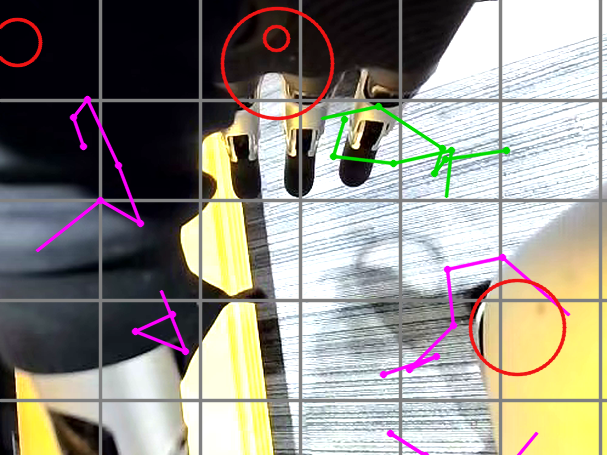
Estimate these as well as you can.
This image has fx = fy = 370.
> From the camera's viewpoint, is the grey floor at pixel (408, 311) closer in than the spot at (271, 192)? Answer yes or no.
yes
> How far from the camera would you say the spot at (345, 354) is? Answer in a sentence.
It's roughly 59.0 centimeters from the lens.
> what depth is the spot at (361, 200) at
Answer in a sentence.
Its depth is about 62.0 centimeters.
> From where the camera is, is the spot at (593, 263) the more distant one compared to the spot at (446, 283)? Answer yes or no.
no
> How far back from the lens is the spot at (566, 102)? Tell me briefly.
Close to 53.9 centimeters.
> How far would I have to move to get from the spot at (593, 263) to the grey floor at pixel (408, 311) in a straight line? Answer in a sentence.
That's roughly 44.2 centimeters.
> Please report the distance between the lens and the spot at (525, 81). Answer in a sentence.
I'd estimate 56.2 centimeters.
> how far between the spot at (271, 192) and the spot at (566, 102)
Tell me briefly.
Around 46.1 centimeters, point to point.
